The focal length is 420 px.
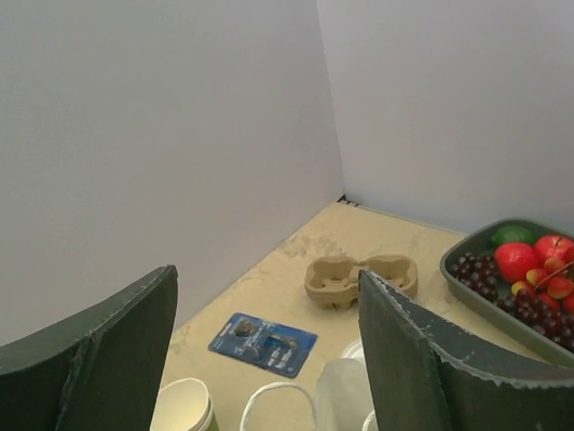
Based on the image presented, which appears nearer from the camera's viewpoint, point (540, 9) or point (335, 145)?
point (540, 9)

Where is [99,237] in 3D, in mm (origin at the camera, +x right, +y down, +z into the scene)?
(-321, 37, 720)

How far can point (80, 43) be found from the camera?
0.622m

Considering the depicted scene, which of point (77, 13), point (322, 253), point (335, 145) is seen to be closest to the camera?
point (77, 13)

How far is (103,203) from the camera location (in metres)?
0.711

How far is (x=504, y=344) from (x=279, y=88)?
0.679 meters

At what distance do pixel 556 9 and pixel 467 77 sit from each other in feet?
0.608

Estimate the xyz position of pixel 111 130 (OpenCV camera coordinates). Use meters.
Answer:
(-0.290, -0.141, 0.691)

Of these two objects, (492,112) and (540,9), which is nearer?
(540,9)

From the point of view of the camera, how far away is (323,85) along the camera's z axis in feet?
3.464

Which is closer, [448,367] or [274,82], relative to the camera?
[448,367]

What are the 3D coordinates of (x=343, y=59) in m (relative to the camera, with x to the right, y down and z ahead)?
(0.137, -0.375, 1.007)

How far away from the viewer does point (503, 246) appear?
2.638ft

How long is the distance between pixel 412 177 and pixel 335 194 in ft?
0.785

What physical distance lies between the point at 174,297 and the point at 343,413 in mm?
390

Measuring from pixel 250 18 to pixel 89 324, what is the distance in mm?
863

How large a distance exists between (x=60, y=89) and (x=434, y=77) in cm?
70.4

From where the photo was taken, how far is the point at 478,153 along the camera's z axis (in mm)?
896

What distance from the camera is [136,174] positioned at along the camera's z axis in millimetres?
744

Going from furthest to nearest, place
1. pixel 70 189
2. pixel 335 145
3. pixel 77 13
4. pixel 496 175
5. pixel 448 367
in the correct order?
pixel 335 145 > pixel 496 175 > pixel 70 189 > pixel 77 13 > pixel 448 367

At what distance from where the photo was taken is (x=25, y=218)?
62.8 centimetres

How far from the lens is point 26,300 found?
2.154ft

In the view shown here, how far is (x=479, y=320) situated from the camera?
757 millimetres
